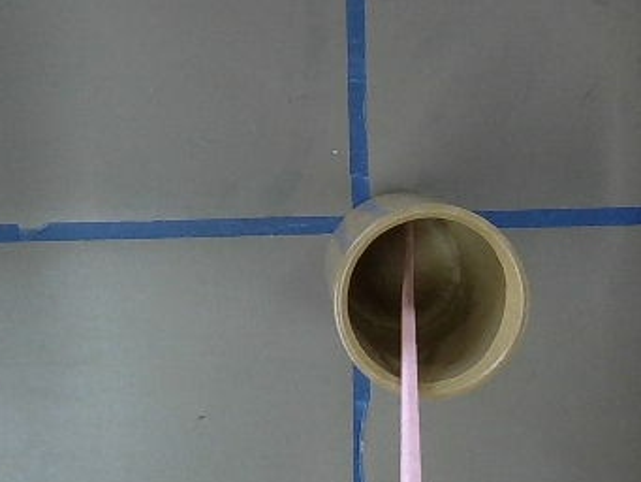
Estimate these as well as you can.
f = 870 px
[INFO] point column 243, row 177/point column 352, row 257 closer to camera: point column 352, row 257
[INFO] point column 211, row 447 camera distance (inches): 19.6
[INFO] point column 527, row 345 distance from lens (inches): 19.4
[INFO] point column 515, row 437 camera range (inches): 19.6
